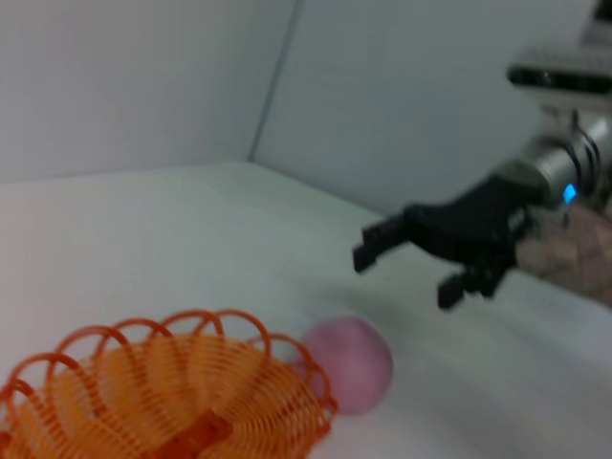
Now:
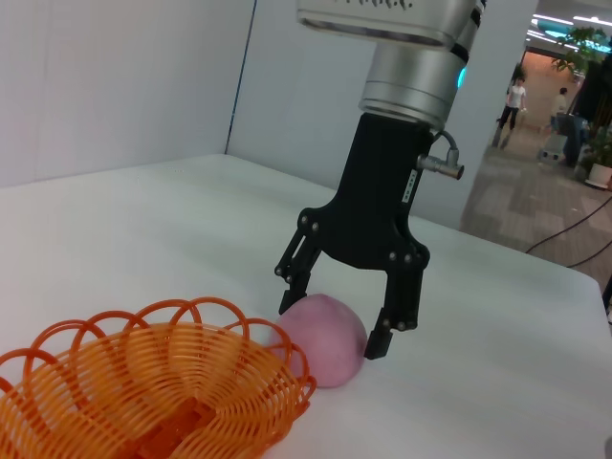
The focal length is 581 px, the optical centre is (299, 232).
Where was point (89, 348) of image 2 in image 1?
[111, 355]
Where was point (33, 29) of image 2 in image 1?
[71, 25]
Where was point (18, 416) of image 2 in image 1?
[37, 421]
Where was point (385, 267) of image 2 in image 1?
moved
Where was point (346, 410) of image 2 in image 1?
[369, 438]
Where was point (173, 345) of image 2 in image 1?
[194, 356]
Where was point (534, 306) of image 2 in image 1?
[558, 338]
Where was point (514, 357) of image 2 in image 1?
[540, 391]
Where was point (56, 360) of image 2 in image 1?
[79, 366]
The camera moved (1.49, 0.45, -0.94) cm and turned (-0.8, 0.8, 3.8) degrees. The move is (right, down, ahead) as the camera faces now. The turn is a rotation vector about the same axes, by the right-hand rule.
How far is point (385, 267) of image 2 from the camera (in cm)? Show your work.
In image 1: it moved, so can't triangulate
Depth ~ 33.1 cm
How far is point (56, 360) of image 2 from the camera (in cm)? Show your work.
In image 1: (79, 366)
Lens distortion: small
Without the rotation = (79, 366) rotated by (0.8, -0.8, -3.8) degrees = (80, 373)
Parallax in x = 80 - 56 = 24 px
Pixels from centre = 80 - 299 = -219 px
Depth = (focal length * move right - pixels from centre * move ahead) / parallax = (581 * 1.49 - (-219) * (-0.94)) / 24 = (865.69 - 205.86) / 24 = 659.83 / 24 = 27.5 cm
